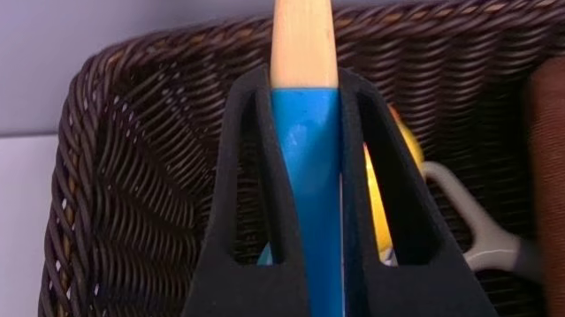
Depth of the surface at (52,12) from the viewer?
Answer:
Depth: 9.5 inches.
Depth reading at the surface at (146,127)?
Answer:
10.0 inches from the camera.
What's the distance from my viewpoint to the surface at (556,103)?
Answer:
The surface at (556,103) sits about 9.9 inches away.
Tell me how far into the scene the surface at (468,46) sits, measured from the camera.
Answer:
Looks like 9.6 inches.
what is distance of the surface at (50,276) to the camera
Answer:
Somewhere near 7.8 inches.
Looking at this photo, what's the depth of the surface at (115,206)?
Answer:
Depth: 8.9 inches.
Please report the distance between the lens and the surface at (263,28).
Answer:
About 9.2 inches.
